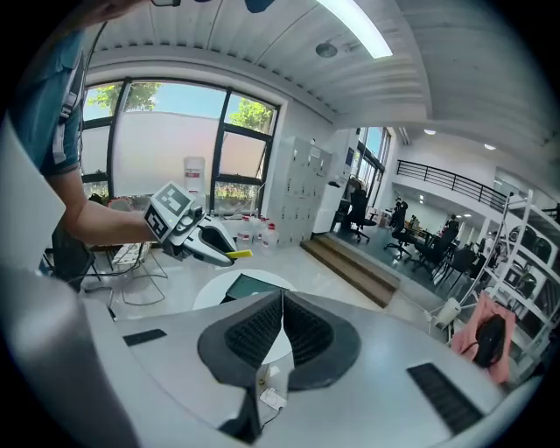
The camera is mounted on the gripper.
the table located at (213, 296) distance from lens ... 0.630m
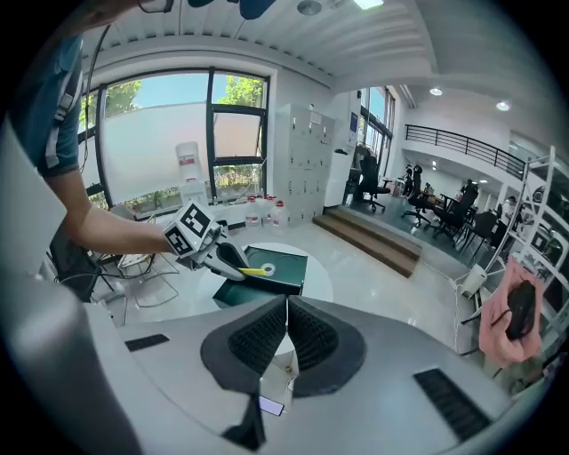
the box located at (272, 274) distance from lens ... 0.458m
